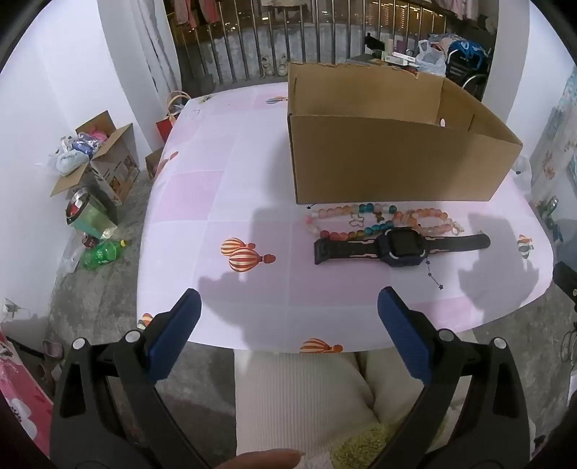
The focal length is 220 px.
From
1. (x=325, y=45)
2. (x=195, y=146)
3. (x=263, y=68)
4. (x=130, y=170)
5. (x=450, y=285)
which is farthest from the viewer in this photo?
(x=263, y=68)

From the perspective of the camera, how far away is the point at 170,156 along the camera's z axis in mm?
355

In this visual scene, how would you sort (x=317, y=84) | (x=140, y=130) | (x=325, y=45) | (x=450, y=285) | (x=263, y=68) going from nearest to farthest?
(x=450, y=285) < (x=317, y=84) < (x=140, y=130) < (x=325, y=45) < (x=263, y=68)

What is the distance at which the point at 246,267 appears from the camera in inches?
8.43

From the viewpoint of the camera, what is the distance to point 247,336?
7.00 inches

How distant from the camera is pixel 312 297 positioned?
193mm

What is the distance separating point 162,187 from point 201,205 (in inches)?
3.97

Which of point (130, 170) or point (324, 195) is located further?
point (130, 170)

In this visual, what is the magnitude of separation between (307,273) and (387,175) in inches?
5.06

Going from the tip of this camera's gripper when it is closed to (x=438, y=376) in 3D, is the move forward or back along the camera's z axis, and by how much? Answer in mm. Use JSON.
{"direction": "back", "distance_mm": 88}

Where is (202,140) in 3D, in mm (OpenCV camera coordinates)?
(-163, -166, 366)

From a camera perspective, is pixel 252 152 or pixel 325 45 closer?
pixel 252 152

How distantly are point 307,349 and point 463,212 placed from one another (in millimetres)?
253

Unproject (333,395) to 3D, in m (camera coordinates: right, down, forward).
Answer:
(0.045, 0.171, 0.181)

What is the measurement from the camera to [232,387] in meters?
0.53

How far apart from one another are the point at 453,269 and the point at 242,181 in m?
0.28

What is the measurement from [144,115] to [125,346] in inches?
51.86

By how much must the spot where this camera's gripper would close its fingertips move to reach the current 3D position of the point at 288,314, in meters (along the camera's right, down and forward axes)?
(-0.001, 0.039, 0.056)

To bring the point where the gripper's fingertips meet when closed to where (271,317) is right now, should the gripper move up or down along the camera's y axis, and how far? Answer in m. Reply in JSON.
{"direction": "down", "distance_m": 0.042}

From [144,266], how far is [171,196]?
0.11 meters

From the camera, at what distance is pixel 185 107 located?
50.6 centimetres

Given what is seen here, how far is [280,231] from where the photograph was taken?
0.770 ft

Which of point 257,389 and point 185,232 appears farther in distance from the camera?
point 185,232

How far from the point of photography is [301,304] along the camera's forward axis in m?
0.19

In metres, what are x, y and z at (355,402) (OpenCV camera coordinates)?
(0.072, 0.190, 0.183)

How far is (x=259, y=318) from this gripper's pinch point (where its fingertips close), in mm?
76

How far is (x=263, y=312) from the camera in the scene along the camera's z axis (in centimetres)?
18.9
